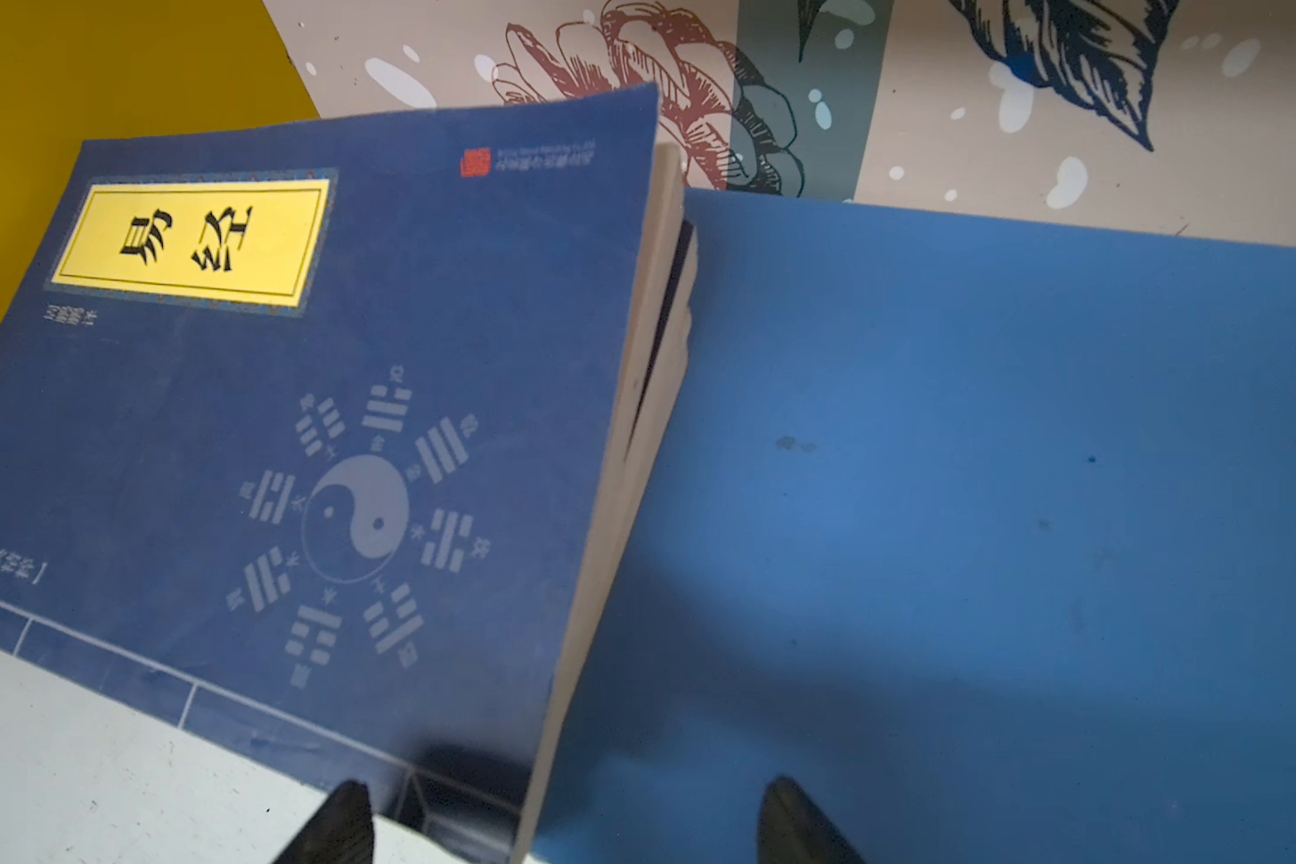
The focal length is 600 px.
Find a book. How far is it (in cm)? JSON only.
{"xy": [275, 485], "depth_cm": 13.1}
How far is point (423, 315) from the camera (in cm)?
12.9
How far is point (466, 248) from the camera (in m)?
0.129
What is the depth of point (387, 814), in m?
0.107
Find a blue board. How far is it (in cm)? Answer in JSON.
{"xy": [1023, 564], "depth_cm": 13.4}
